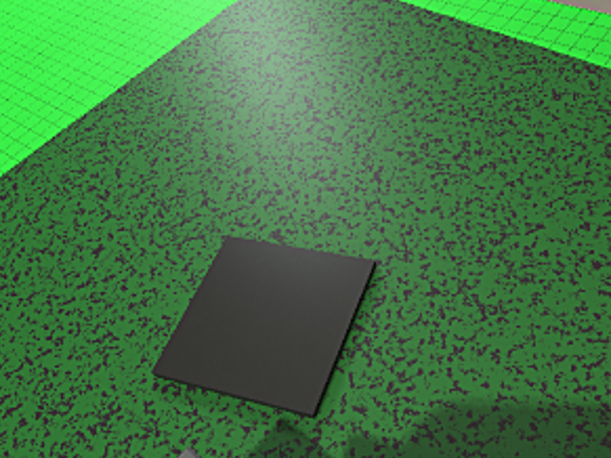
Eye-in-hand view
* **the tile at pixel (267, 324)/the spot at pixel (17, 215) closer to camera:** tile at pixel (267, 324)
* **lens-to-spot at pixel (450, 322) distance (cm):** 25.1
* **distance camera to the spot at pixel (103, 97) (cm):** 44.1
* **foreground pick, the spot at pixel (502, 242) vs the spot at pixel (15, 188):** spot at pixel (502, 242)
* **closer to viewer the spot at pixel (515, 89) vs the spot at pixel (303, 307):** spot at pixel (303, 307)
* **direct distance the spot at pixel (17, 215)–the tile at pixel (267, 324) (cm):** 19.4
